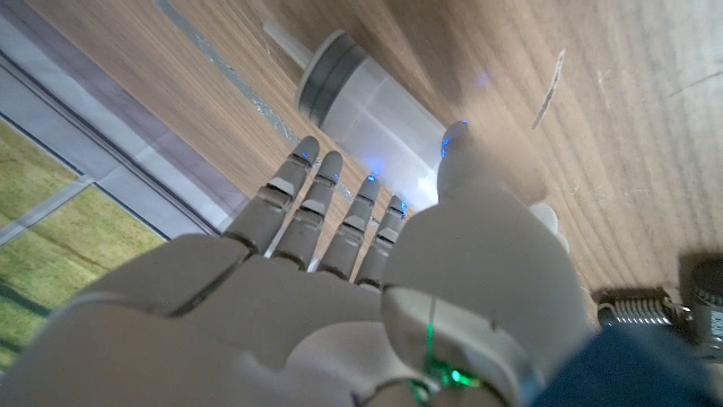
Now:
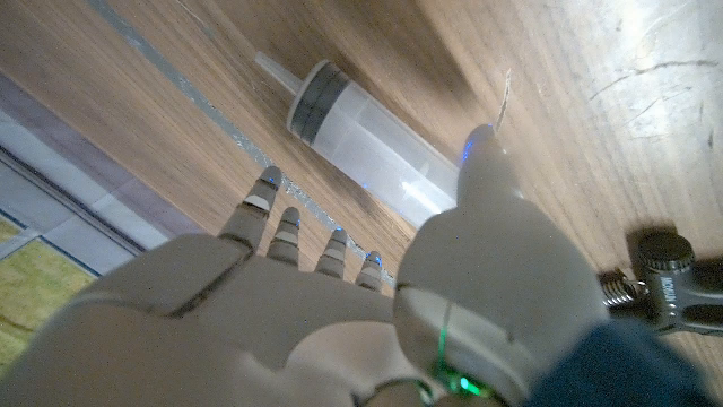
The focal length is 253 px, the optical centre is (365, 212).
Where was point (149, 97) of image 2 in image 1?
[173, 55]
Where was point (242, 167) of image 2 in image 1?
[263, 132]
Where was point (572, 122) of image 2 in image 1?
[636, 122]
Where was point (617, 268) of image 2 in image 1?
[660, 287]
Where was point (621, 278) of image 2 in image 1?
[662, 298]
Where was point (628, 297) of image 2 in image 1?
[665, 321]
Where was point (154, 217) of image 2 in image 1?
[189, 170]
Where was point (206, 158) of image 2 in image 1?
[229, 120]
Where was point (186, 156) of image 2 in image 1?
[212, 116]
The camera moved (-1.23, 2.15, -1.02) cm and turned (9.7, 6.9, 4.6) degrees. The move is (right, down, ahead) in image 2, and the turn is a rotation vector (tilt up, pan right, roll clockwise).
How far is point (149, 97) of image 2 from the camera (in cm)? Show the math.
Match in image 1: (173, 55)
Lens distortion: small, but non-square pixels can throw off triangulation
Depth by eye ≈ 25.5 cm
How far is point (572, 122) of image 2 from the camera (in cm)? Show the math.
Match in image 1: (636, 122)
Lens distortion: small
Corrected for the turn = (636, 122) rotated by (-9.7, -6.9, -4.6) degrees = (563, 158)
Disparity in y = 158 - 122 = 36 px
Pixels from centre = 158 - 212 = -54 px
Depth = (focal length × move down - pixels from centre × move ahead) / disparity = (253 × 2.15 - (-54) × (-1.02)) / 36 = (543.95 - 55.08) / 36 = 488.87 / 36 = 13.6 cm
